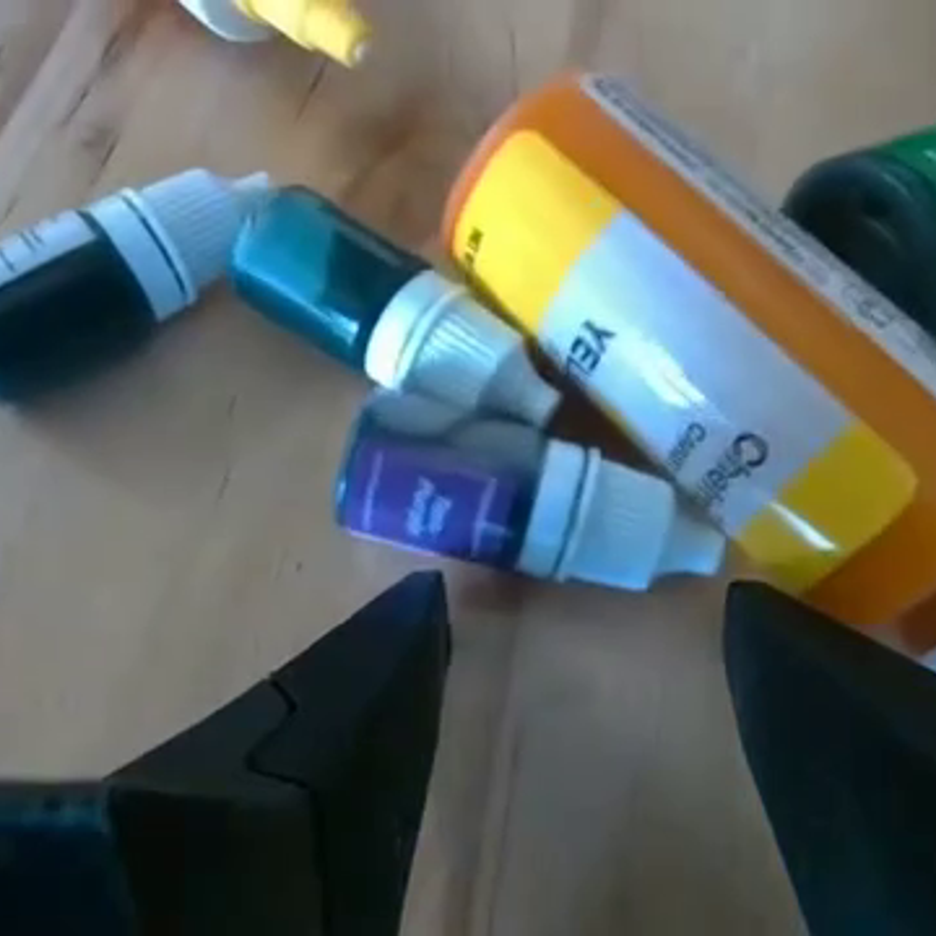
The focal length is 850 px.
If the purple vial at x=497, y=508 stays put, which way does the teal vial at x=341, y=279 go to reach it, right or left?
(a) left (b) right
b

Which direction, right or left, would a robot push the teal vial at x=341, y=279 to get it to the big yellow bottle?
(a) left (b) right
b

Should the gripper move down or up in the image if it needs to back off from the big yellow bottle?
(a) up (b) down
b

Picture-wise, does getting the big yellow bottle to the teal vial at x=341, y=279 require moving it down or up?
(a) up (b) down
a

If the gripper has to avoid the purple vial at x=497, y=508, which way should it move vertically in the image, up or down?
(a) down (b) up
a

